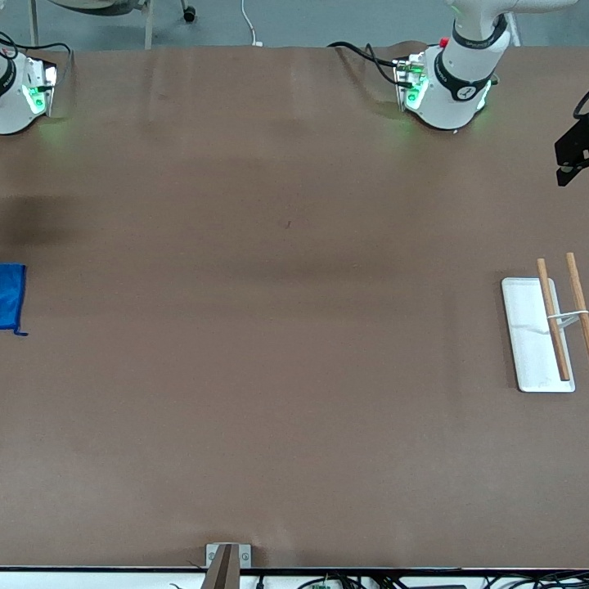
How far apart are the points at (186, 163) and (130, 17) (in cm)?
167.1
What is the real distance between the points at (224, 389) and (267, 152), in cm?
57.0
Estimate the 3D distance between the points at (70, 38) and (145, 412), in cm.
210.0
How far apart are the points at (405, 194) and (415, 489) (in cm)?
64.2
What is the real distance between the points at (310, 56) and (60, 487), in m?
1.17
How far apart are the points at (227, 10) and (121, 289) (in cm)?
194.1
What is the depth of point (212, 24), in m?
2.52
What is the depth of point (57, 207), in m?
1.24
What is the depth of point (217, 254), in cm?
118.2
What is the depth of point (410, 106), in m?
1.29
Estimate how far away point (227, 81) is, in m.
1.34
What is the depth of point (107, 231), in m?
1.21
